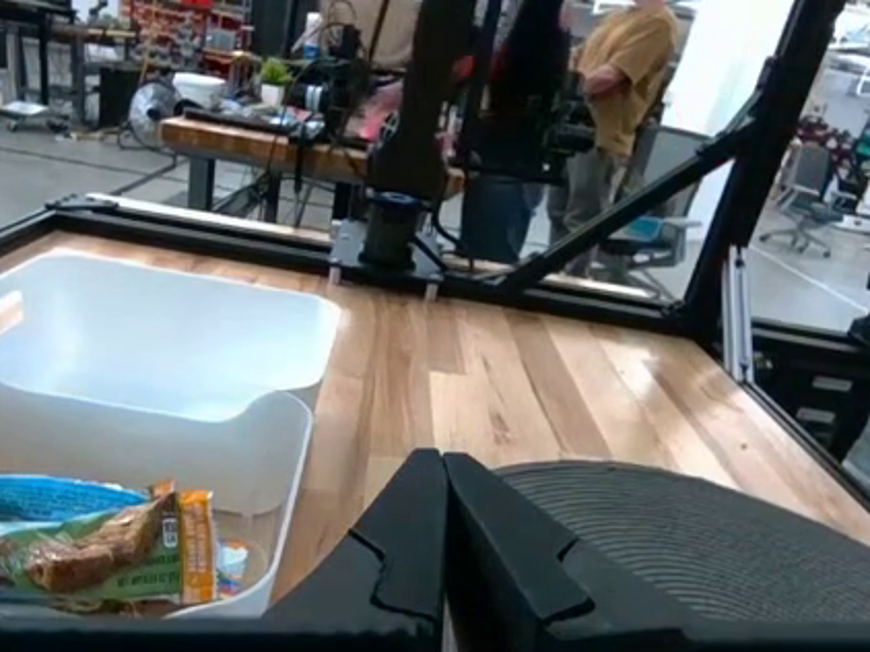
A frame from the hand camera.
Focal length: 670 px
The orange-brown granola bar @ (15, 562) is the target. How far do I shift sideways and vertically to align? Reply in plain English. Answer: 141 mm left and 85 mm down.
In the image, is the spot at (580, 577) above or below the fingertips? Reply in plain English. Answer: The spot at (580, 577) appears below the fingertips in the image.
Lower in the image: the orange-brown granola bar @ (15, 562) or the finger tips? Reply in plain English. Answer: The orange-brown granola bar @ (15, 562) is lower in the image.
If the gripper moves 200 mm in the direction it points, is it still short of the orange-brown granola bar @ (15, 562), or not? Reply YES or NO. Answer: NO.
